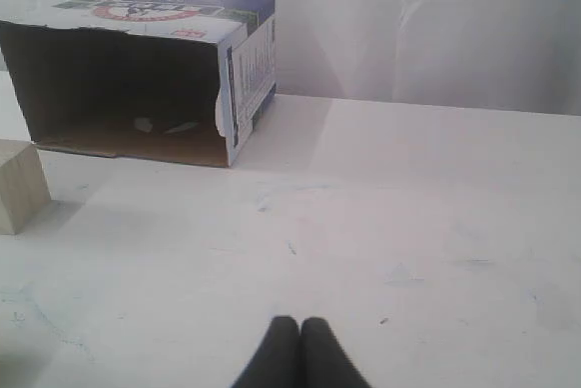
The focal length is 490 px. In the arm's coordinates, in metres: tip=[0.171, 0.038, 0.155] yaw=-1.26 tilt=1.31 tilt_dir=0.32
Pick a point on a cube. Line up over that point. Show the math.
Cube: pixel (8, 183)
Spot straight below the gripper: below the image
Gap right in the image ≈ -0.250 m
Gap up in the image ≈ 0.295 m
Image right, in the arm's axes = (cos(yaw), sin(yaw)) = (cos(-1.26), sin(-1.26)) = (0.306, -0.952)
Image up, in the arm's axes = (-sin(yaw), cos(yaw)) = (0.952, 0.306)
Move = gap right × image right + gap up × image up = -0.250 × (0.306, -0.952) + 0.295 × (0.952, 0.306) = (0.204, 0.328) m
Target = tip + move = (0.171, 0.038) + (0.204, 0.328) = (0.375, 0.366) m
Distance to move = √(0.204² + 0.328²) = 0.386 m
Lined up before moving (within 0.02 m)? 0.386 ≥ 0.02, so no
